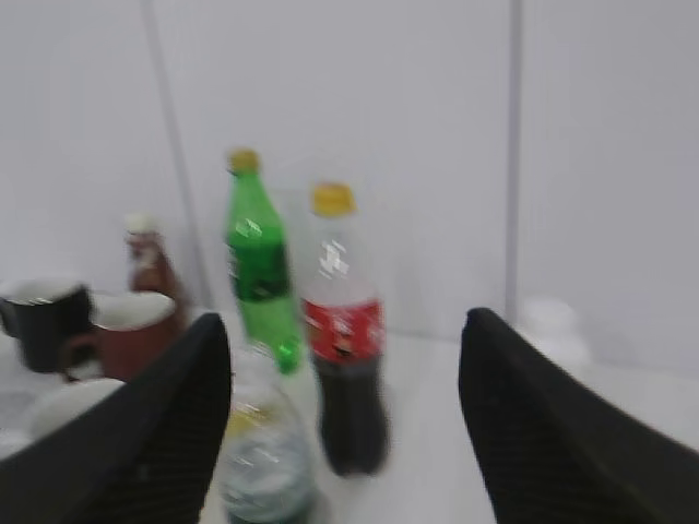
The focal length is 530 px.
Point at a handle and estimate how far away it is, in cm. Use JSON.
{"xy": [89, 338], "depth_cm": 60.4}
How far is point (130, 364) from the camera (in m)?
0.545
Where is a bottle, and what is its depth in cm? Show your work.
Position in the image: (343, 310)
Edge pixels: (325, 184), (365, 473)
Apparent size = sqrt((365 - 325)^2 + (473 - 184)^2) = 292 px
Actual size ≈ 22.9 cm
Depth = focal length * actual size / apparent size = 530 * 22.9 / 292 = 41.6 cm
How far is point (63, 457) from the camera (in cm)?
6.8
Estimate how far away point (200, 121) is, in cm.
61.2
